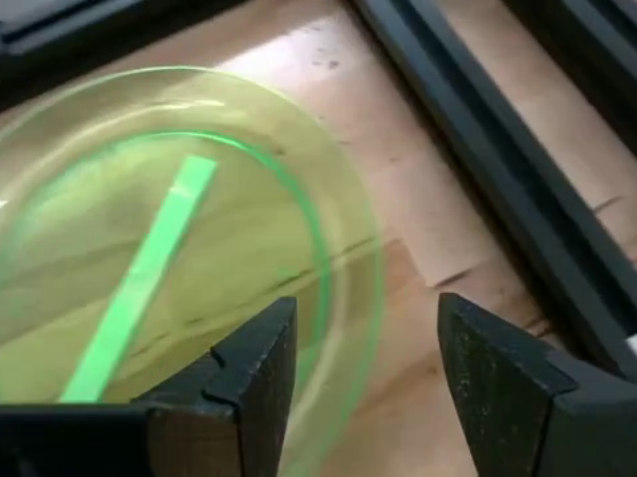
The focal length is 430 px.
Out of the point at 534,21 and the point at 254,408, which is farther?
the point at 534,21

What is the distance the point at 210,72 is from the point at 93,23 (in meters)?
0.05

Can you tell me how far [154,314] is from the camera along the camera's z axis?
0.15m

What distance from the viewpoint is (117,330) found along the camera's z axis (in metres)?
0.15

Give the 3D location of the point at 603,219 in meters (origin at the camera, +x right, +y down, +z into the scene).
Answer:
(0.090, -0.006, 0.133)

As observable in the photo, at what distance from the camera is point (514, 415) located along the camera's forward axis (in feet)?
0.23

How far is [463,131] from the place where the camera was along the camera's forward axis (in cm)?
13.2

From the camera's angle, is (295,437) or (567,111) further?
(567,111)

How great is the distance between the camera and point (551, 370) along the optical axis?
2.63 inches

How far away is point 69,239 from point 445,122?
13.9 centimetres

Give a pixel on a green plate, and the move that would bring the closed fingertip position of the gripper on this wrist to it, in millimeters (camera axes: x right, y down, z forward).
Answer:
[147,227], offset (-75, -23, 48)

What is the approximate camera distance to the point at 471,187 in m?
0.14

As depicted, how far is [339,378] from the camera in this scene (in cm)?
13.0

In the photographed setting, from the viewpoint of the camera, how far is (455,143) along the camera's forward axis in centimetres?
13.6

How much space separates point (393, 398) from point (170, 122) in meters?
0.13

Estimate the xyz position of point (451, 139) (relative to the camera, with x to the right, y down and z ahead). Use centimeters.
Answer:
(4.3, -3.2, 13.7)

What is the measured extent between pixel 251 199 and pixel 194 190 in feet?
0.07
